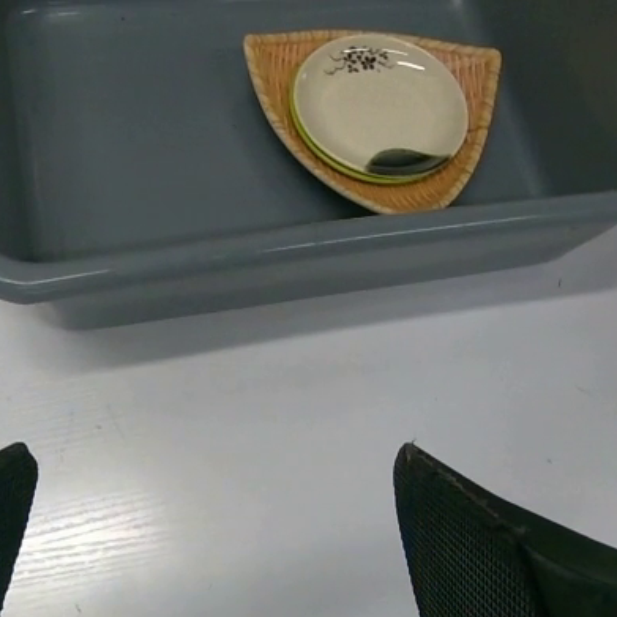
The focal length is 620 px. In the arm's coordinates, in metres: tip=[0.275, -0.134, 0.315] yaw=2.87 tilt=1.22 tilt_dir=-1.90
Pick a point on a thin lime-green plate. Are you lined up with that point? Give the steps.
Thin lime-green plate: pixel (336, 163)
Where the gripper would land if lowered vertically: (163, 546)
Offset right in the image ≈ 0.124 m
Offset up in the image ≈ 0.301 m
Image right, in the arm's axes = (cos(yaw), sin(yaw)) = (cos(2.87), sin(2.87)) = (-0.963, 0.268)
Image up, in the arm's axes = (-sin(yaw), cos(yaw)) = (-0.268, -0.963)
Move = offset right * image right + offset up * image up = 0.124 * (-0.963, 0.268) + 0.301 * (-0.268, -0.963) = (-0.200, -0.257) m
Goal = tip + move = (0.275, -0.134) + (-0.200, -0.257) = (0.075, -0.391) m
Distance to move = sqrt((-0.200)^2 + (-0.257)^2) = 0.326 m
Lined up (within 0.02 m)? 0.326 >= 0.02, so no
